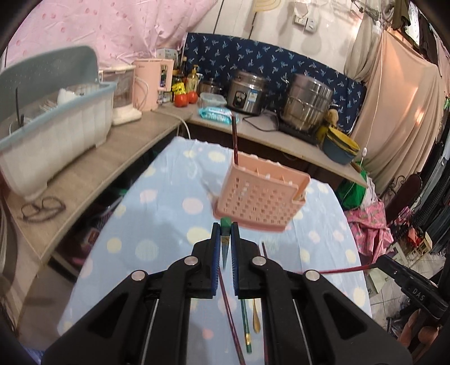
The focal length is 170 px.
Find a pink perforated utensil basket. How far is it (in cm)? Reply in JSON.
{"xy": [263, 194], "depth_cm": 33.7}
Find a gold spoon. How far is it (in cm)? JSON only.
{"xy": [256, 326], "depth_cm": 22.2}
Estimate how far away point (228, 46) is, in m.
0.984
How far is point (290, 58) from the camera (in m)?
0.937
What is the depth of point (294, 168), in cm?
93.7
